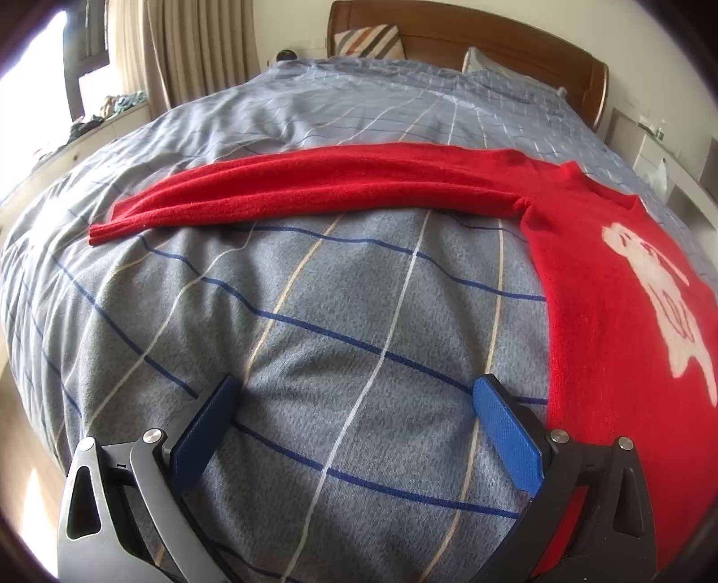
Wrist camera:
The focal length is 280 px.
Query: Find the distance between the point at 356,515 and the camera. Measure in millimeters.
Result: Around 68mm.
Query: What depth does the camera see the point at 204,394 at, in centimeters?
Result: Around 7.9cm.
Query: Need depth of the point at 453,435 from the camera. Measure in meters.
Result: Around 0.082m.
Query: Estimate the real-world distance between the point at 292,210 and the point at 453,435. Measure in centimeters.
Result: Around 13.7cm.
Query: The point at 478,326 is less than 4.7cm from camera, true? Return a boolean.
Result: False
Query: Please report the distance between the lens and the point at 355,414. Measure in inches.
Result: Around 3.4in.
